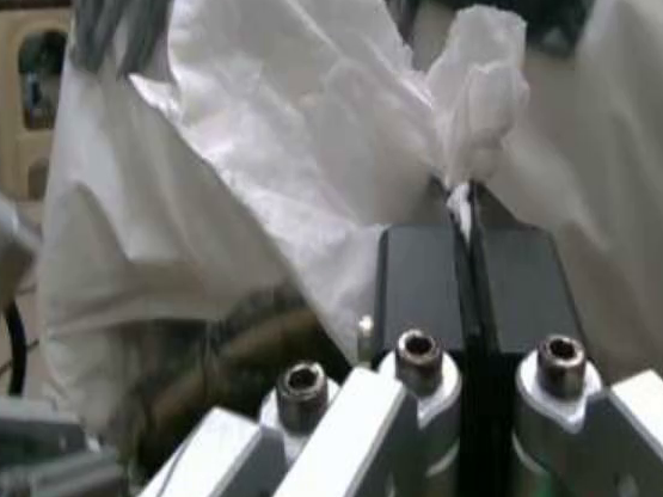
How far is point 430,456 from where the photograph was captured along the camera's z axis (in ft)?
0.293

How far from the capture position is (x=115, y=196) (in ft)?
2.037

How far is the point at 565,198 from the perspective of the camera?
317mm

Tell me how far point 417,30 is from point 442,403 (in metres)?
0.330

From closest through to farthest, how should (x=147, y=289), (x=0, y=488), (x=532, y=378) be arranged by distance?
(x=532, y=378) → (x=0, y=488) → (x=147, y=289)

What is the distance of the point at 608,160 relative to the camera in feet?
0.982

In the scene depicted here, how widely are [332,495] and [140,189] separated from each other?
0.571 meters

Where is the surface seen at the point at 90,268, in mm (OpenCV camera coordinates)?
(-256, 14, 664)

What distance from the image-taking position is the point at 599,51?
0.294 meters

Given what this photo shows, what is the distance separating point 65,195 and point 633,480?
670 mm

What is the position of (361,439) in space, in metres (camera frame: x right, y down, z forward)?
(0.004, 0.018, 0.075)

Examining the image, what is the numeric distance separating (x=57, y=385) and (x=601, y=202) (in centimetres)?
67.6

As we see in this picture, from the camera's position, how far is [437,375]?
0.296 ft

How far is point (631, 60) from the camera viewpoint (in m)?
0.285

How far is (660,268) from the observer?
0.963 ft

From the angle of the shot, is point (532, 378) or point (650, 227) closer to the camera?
point (532, 378)

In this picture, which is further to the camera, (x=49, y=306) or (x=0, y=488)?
(x=49, y=306)

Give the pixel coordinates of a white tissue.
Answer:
(308, 87)
